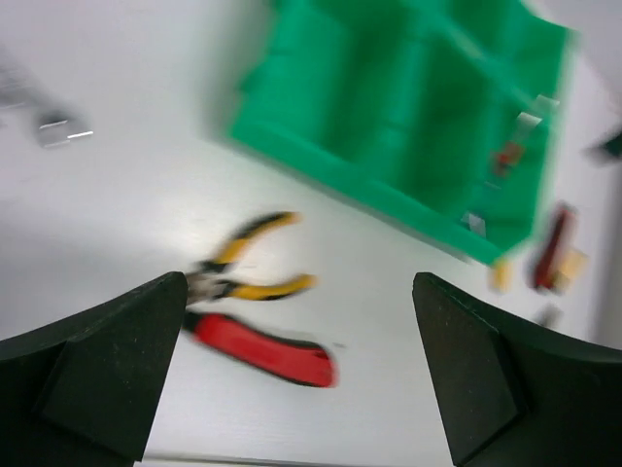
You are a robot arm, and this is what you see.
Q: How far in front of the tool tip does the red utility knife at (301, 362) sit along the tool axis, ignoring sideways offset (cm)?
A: Approximately 4.9cm
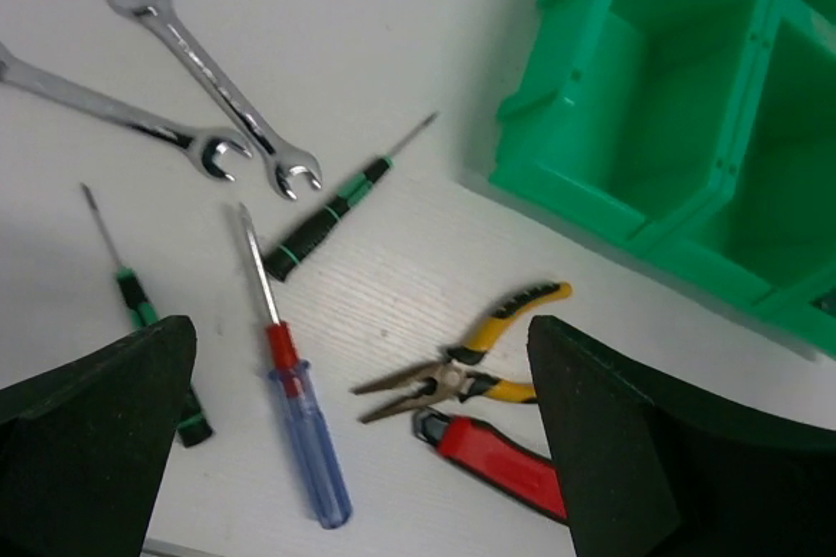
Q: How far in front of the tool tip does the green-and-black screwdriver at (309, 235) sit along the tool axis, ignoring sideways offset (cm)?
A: Approximately 12.6cm
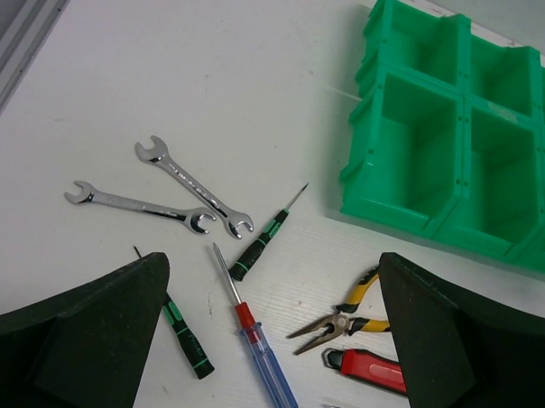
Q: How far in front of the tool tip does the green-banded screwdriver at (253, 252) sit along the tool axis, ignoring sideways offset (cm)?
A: Approximately 12.7cm
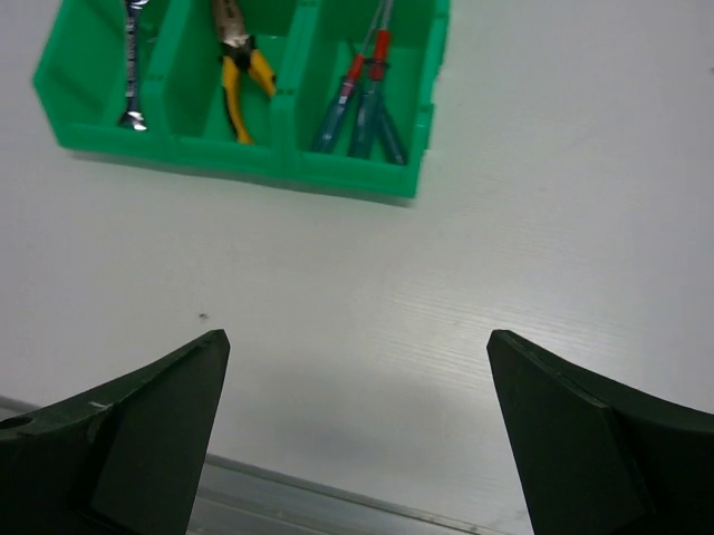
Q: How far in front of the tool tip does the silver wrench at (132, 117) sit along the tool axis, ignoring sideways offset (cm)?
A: Approximately 33.0cm
